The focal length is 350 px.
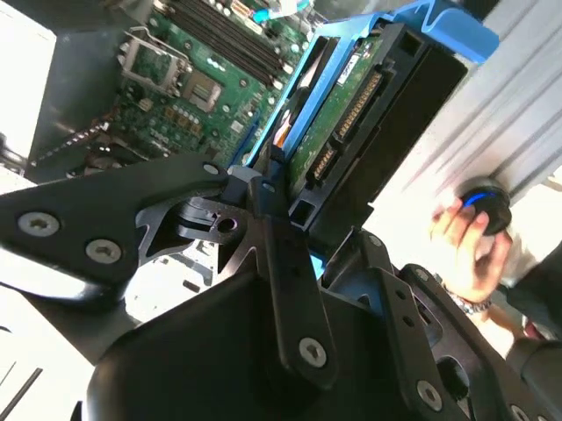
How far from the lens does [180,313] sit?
0.223 ft

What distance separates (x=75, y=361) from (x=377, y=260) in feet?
0.291

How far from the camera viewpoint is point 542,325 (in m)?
0.855

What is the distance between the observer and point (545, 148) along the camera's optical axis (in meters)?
0.426

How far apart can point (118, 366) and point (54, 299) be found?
22mm

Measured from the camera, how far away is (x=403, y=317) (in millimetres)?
89

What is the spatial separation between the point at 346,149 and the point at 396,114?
0.063ft

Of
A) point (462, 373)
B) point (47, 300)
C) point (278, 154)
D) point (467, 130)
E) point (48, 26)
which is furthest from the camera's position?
point (467, 130)

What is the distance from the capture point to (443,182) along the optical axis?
466 mm

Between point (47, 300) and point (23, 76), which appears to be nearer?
point (47, 300)

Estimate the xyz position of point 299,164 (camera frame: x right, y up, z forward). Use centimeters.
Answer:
(0.8, 1.8, 13.9)

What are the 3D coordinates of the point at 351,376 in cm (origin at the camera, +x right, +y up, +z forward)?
(1.5, -3.5, 7.3)

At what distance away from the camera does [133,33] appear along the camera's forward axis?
37.5 centimetres

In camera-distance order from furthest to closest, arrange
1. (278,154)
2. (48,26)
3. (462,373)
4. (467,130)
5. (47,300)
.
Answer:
(467,130) → (48,26) → (278,154) → (462,373) → (47,300)

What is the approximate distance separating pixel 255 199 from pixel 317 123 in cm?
5.3

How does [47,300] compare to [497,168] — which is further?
[497,168]

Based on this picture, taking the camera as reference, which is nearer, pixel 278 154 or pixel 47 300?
pixel 47 300

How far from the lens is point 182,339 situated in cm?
6.3

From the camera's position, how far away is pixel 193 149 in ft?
1.517

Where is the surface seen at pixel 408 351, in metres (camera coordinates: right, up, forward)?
(0.029, -0.032, 0.078)

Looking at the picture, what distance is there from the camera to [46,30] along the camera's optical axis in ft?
0.889

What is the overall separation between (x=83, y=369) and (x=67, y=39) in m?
0.318

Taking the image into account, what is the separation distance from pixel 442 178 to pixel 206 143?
316 mm
